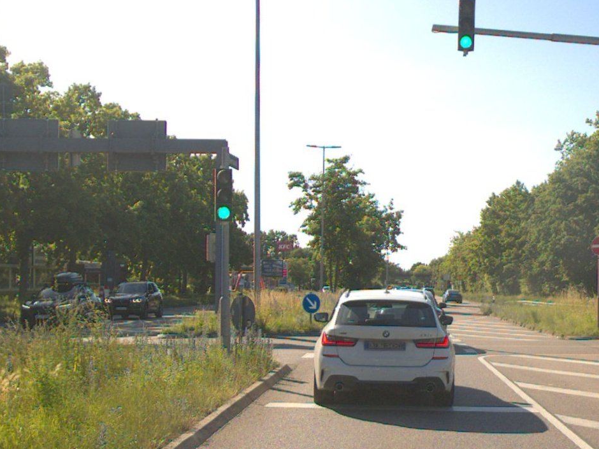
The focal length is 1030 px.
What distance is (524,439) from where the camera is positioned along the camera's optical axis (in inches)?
399

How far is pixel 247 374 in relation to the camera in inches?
592

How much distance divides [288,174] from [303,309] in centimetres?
4109

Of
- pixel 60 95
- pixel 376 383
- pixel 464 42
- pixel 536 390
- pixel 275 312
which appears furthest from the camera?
pixel 60 95

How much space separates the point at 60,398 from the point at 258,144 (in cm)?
2803

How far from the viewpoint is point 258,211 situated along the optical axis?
37.0 metres

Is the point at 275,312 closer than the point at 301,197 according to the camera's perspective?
Yes

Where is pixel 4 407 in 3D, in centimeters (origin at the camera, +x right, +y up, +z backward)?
(-233, -139, -842)

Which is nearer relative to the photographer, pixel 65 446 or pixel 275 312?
pixel 65 446

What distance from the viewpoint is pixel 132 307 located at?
49008 mm

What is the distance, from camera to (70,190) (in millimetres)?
66603

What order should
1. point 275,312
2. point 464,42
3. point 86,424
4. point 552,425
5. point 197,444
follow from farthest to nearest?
point 275,312 > point 464,42 > point 552,425 > point 197,444 > point 86,424

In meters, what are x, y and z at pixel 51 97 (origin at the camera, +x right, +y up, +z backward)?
(-15.66, 7.67, -68.11)

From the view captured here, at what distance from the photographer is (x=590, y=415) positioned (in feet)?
40.1

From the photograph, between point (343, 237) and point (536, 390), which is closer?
point (536, 390)

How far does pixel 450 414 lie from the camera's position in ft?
40.1

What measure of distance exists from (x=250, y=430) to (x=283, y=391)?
415 centimetres

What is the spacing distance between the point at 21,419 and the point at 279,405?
16.7 feet

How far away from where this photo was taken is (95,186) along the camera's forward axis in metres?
77.9

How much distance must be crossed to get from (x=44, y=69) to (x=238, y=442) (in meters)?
60.2

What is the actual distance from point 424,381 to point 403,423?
67cm

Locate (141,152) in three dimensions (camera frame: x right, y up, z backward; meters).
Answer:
(-5.04, 2.20, -33.97)

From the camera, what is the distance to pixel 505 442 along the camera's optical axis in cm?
998
